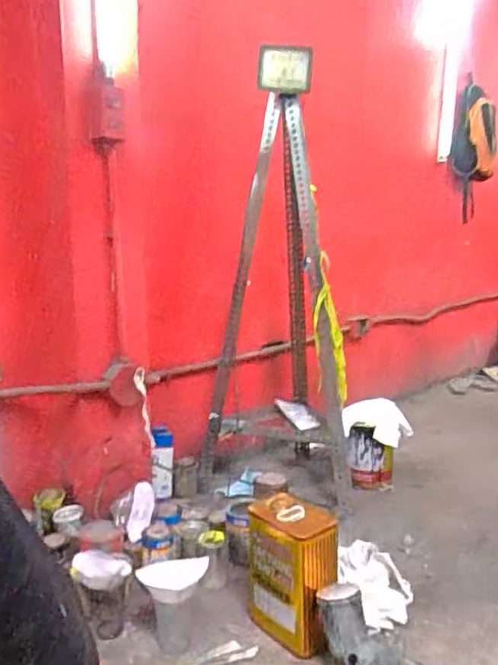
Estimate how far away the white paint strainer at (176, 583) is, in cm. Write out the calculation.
Edges: (135, 575), (208, 567)
True size ≈ 14.3 cm
Apparent size = √((208 - 135)² + (575 - 567)²) = 73 px
Focal length ≈ 590 px
Depth = focal length · true size / apparent size = 590 · 14.3 / 73 = 115.6 cm
